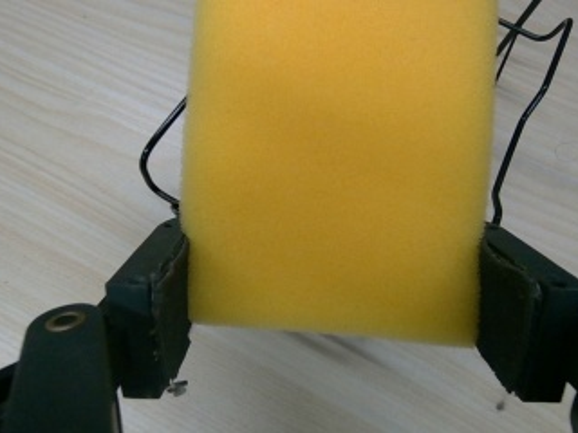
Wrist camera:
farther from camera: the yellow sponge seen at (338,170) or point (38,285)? point (38,285)
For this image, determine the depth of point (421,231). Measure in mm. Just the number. 82
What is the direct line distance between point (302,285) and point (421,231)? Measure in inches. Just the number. 1.1
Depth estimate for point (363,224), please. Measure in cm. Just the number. 8.2
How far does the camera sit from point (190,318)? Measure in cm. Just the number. 8.7
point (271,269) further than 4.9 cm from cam Yes.
